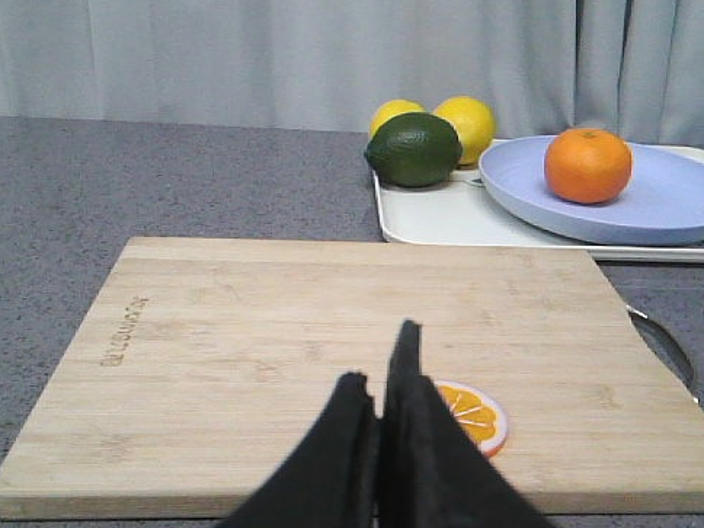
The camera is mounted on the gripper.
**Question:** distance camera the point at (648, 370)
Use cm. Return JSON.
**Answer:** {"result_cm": 39}

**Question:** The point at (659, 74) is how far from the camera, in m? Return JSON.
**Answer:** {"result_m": 0.80}

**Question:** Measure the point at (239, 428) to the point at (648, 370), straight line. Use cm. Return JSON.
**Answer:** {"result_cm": 22}

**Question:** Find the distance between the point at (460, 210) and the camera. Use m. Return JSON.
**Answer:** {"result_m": 0.62}

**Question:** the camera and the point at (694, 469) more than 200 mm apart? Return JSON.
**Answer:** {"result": true}

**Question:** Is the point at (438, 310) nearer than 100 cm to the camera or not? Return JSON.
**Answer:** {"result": true}

